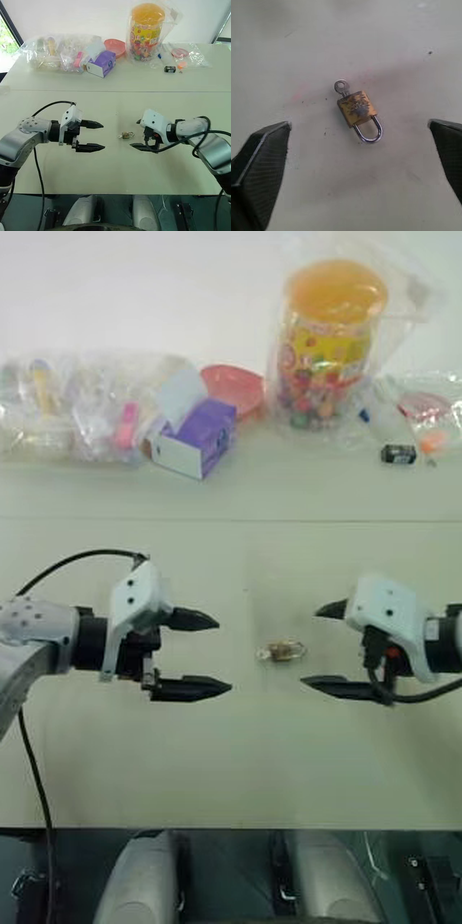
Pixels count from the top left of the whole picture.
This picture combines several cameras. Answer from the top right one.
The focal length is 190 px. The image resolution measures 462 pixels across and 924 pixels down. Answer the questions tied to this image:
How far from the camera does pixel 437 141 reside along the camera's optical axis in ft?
0.317

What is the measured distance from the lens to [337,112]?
0.143m

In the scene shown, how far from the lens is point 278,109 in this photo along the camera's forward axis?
14.1cm

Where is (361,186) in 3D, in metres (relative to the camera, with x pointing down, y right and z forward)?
(0.046, 0.010, 0.125)

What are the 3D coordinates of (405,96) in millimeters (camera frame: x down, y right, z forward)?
(-15, 46, 147)

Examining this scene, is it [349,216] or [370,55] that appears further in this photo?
[370,55]

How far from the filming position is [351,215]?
116 mm

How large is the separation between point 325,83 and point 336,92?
1.2 centimetres

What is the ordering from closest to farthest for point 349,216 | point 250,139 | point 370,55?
point 250,139
point 349,216
point 370,55

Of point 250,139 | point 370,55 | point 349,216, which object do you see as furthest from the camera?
point 370,55

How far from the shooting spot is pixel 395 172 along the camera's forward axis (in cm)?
12.7

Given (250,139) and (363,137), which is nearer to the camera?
(250,139)

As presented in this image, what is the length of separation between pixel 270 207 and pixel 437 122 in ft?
0.277

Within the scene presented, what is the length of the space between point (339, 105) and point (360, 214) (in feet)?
0.243

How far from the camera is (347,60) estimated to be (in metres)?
0.158

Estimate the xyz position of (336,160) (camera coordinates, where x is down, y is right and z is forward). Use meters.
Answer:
(0.031, -0.007, 0.131)

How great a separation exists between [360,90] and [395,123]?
3.7cm

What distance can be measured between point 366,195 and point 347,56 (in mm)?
109

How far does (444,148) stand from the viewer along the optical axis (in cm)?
9.0

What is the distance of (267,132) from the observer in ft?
0.248

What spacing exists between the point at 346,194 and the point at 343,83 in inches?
3.22

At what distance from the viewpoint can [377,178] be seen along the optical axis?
0.127 m
